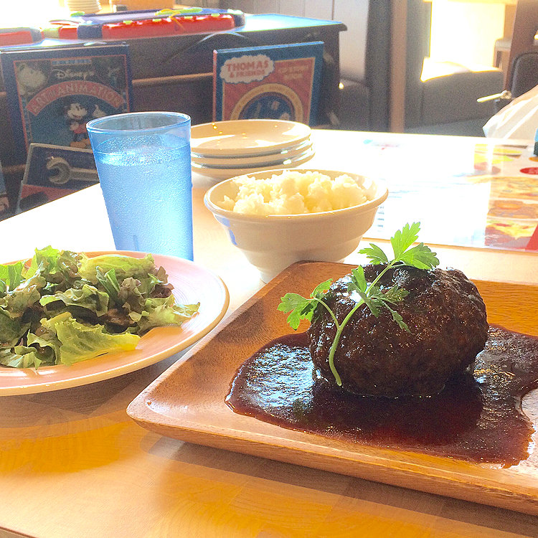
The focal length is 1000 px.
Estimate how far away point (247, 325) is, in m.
0.671
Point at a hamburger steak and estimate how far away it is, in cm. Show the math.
Location: (394, 346)
Opposite edges: (310, 354), (485, 315)
Apparent size = √((485 − 310)² + (354 − 315)²) = 179 px
Physical size ≈ 10.7 cm
Depth = focal length × physical size / apparent size = 1000 × 10.7 / 179 = 59.8 cm
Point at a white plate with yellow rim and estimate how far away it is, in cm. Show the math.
Location: (249, 170)
Opposite edges: (193, 171), (309, 160)
Apparent size = √((309 − 193)² + (171 − 160)²) = 117 px
Physical size ≈ 12.1 cm
Depth = focal length × physical size / apparent size = 1000 × 12.1 / 117 = 103.4 cm
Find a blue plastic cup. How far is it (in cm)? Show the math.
Location: (146, 179)
Opposite edges: (132, 113), (162, 252)
Apparent size = √((162 − 132)² + (252 − 113)²) = 142 px
Physical size ≈ 10.9 cm
Depth = focal length × physical size / apparent size = 1000 × 10.9 / 142 = 76.8 cm
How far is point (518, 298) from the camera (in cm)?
68.5
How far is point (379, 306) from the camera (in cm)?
60.3
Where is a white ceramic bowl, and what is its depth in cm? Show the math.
Location: (295, 229)
Opposite edges: (227, 230), (373, 222)
Apparent size = √((373 − 227)² + (230 − 222)²) = 146 px
Physical size ≈ 10.8 cm
Depth = focal length × physical size / apparent size = 1000 × 10.8 / 146 = 74.0 cm
